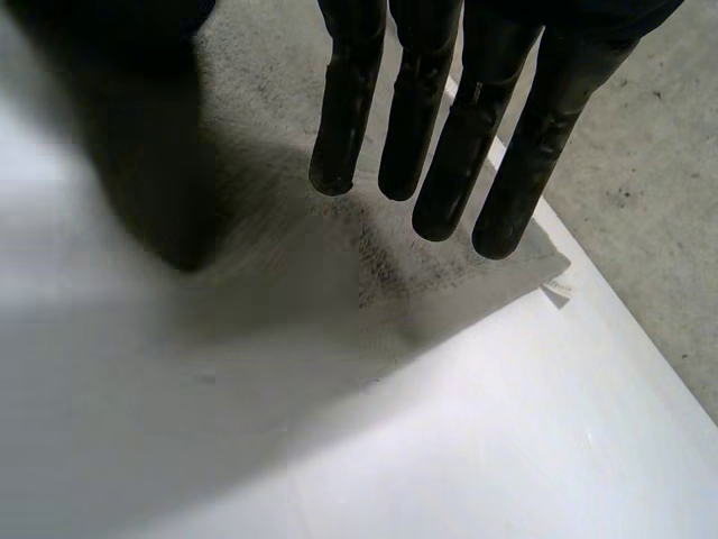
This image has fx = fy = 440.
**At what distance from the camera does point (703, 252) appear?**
479 mm

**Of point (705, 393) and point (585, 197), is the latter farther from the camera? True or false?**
true

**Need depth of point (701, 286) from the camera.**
481 mm

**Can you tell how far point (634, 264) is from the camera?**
521 mm

